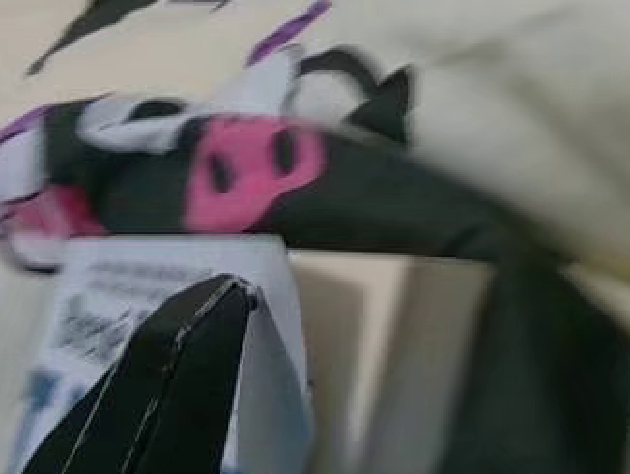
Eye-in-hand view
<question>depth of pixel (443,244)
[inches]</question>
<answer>5.8 in</answer>
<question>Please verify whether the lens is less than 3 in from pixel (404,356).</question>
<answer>nope</answer>
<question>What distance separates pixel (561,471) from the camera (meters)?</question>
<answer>0.122 m</answer>
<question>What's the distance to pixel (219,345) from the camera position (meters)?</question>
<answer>0.103 m</answer>
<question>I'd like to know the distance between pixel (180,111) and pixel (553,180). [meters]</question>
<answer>0.099 m</answer>
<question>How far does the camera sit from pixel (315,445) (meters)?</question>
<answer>0.122 m</answer>
